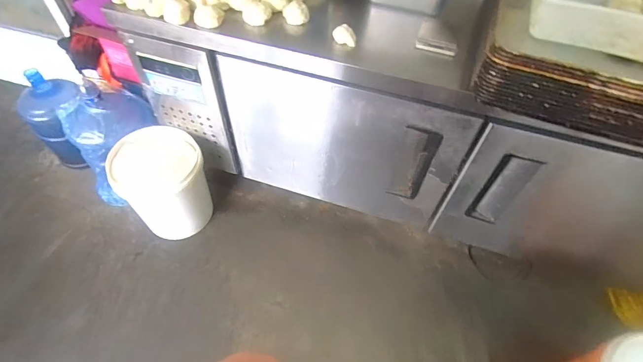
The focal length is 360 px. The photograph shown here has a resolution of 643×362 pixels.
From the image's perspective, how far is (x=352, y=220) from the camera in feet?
5.108

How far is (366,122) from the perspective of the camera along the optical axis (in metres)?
1.054

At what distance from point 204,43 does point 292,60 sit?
242mm

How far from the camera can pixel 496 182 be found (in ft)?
3.478

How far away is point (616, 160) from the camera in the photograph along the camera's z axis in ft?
4.963

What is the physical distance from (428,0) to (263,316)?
1.155 meters

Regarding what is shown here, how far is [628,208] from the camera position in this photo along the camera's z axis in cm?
156.6

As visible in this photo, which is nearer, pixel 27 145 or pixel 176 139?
pixel 176 139

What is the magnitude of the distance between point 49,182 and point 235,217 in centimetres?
86.9

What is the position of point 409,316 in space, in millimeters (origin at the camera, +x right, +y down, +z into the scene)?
(309, 480, 1269)

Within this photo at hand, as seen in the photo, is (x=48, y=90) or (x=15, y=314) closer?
(x=15, y=314)

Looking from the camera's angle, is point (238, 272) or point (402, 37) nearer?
point (402, 37)

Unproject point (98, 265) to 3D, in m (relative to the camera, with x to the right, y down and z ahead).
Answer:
(-0.839, 0.318, 1.351)

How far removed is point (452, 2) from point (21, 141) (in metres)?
1.938

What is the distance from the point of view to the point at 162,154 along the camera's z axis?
135.0 centimetres

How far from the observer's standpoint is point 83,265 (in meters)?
1.345

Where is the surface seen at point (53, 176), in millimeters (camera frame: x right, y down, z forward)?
(-1187, -21, 1591)

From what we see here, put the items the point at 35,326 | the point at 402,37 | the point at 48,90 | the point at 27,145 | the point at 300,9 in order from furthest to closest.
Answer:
the point at 27,145 > the point at 48,90 > the point at 35,326 > the point at 402,37 > the point at 300,9

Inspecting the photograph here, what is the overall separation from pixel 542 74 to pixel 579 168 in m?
1.344

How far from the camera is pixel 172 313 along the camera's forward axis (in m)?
1.291

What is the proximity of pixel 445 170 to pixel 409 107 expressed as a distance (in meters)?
0.224

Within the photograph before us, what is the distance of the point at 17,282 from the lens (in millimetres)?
1309

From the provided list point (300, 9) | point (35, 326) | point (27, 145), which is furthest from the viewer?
point (27, 145)
